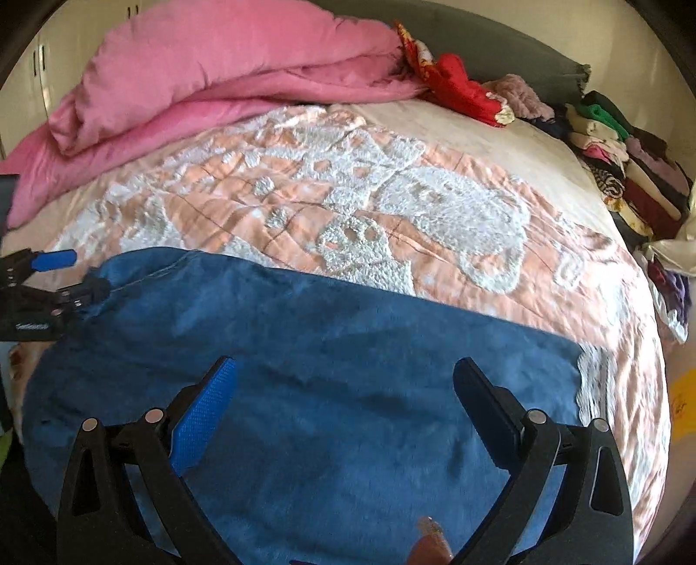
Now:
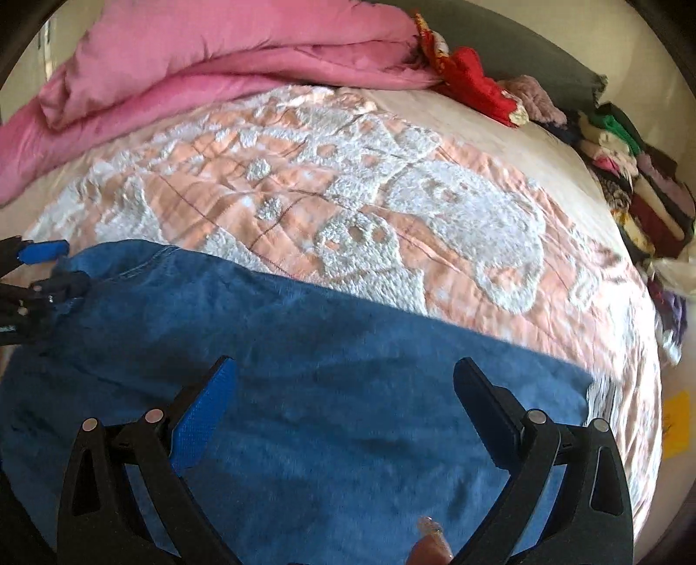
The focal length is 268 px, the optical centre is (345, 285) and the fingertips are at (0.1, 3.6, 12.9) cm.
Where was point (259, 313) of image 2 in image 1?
[273, 301]
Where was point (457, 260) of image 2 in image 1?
[441, 251]
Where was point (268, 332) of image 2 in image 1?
[281, 315]
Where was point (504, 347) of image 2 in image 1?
[488, 321]
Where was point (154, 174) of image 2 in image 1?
[171, 194]
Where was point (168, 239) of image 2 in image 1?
[190, 248]
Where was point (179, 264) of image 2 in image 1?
[204, 264]
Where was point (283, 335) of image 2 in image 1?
[294, 317]
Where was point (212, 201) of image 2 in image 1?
[227, 214]
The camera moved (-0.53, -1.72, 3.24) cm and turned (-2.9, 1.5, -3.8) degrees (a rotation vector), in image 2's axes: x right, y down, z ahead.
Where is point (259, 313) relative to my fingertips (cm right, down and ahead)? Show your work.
Match in image 1: (273, 301)
Lens distortion: small
Corrected for the turn = (273, 301) rotated by (2.9, -1.5, 3.8) degrees = (265, 282)
Disparity in y = 282 - 313 = -31 px
Pixels from centre = 282 - 285 = -3 px
Depth = (focal length * move down - pixels from centre * move ahead) / disparity = (268 * (-1.72) - (-3) * 3.24) / (-31) = (-460.96 - (-9.72)) / (-31) = -451.24 / (-31) = 14.6 cm
Right of the camera = (x - centre x) * depth / focal length = (259 - 345) * 14.6 / 268 = -4.7 cm
Down from the camera = (y - centre y) * depth / focal length = (313 - 285) * 14.6 / 268 = 1.5 cm
From the fingertips = (right, down, depth) - fingertips = (-4.7, 1.5, 14.6) - (0.1, 3.6, 12.9) = (-4.8, -2.1, 1.7) cm
Is that point where the fingertips would close? no
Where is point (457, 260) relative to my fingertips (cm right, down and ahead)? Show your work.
Match in image 1: (441, 251)
Lens distortion: small
Corrected for the turn = (441, 251) rotated by (2.9, -1.5, 3.8) degrees = (436, 244)
Disparity in x = 436 - 457 = -21 px
Pixels from centre = 436 - 345 = 91 px
Depth = (focal length * move right - pixels from centre * move ahead) / disparity = (268 * (-0.53) - 91 * 3.24) / (-21) = (-142.04 - 294.84) / (-21) = -436.88 / (-21) = 20.8 cm
Right of the camera: about 9.3 cm
Down from the camera: about -2.1 cm
From the fingertips = (right, down, depth) - fingertips = (9.3, -2.1, 20.8) - (0.1, 3.6, 12.9) = (9.2, -5.7, 7.9) cm
Is that point where the fingertips would close? no
